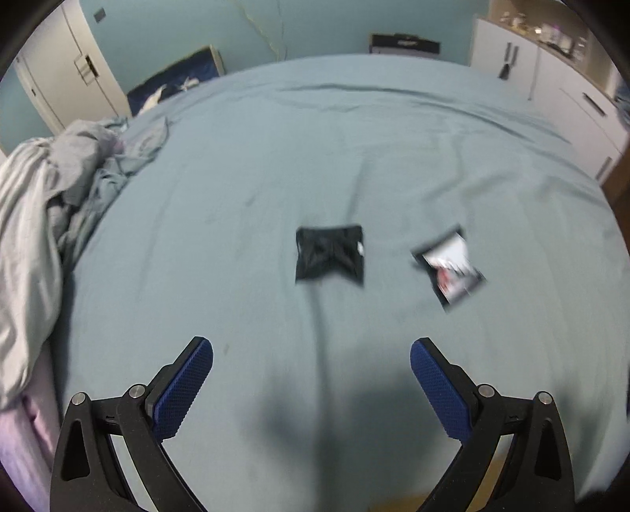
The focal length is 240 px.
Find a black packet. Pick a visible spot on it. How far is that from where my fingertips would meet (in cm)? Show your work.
Where the fingertips would meet: pixel (311, 331), depth ≈ 13.1 cm
Black packet: pixel (327, 249), depth ≈ 20.7 cm
Ahead = object depth - fingertip depth = 20.7 - 13.1 = 7.6 cm
Right of the fingertips ≈ 1.3 cm
Down from the fingertips ≈ -5.0 cm
Distance = √(ahead² + right² + down²) = √(7.6² + 1.3² + (-5.0)²) = 9.2 cm
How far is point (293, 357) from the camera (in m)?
0.197
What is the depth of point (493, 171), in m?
0.259
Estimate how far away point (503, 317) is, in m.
0.185
